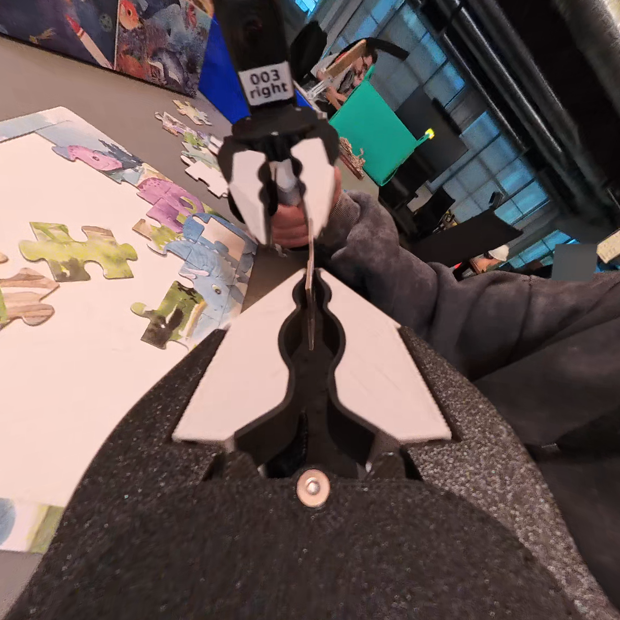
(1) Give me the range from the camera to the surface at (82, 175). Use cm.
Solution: Approximately 23.7 centimetres.
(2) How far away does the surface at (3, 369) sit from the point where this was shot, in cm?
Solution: It's 14.3 centimetres away.
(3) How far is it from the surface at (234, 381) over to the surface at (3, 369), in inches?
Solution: Around 5.6 inches, point to point.
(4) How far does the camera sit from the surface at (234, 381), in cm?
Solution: The surface at (234, 381) sits about 7.8 centimetres away.
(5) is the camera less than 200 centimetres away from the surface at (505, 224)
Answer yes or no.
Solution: Yes
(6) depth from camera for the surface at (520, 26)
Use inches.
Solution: Roughly 146.1 inches from the viewpoint.
